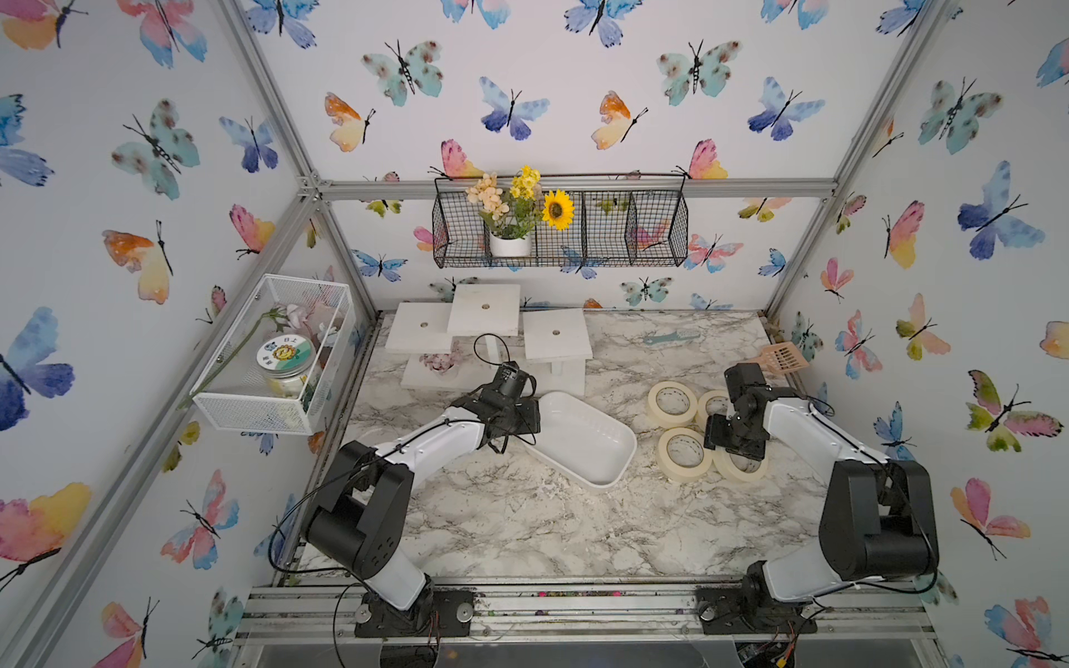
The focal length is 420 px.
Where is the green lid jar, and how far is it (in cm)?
(284, 362), 65.4 cm
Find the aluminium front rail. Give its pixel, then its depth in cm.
(272, 612), 76.6 cm
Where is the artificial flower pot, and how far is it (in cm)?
(513, 207), 88.0 cm
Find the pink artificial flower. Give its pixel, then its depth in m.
(439, 362), 0.988 m
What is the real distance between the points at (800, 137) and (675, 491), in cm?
79.7
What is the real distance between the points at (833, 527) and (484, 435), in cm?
46.2
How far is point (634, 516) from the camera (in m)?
0.86
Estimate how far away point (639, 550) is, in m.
0.82
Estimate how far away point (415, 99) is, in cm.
83.0
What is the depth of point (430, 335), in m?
0.98
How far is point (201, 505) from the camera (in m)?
0.68
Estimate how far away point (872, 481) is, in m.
0.46
